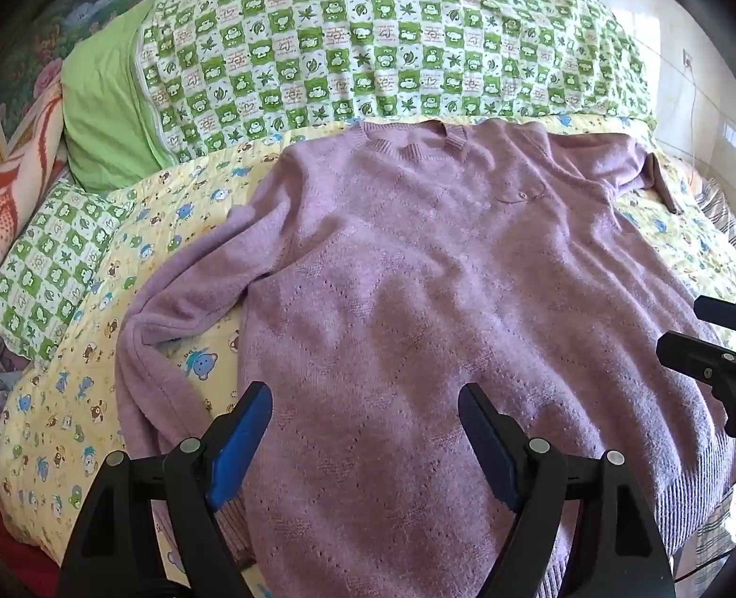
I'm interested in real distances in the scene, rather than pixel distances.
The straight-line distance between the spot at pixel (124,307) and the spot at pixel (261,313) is 10.1 inches.
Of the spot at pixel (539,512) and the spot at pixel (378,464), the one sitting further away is the spot at pixel (378,464).
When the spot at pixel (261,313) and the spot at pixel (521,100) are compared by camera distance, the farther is the spot at pixel (521,100).
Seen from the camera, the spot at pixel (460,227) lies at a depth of 12.7 inches.
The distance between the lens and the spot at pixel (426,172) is 14.8 inches.
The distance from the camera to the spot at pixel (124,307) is 12.2 inches.
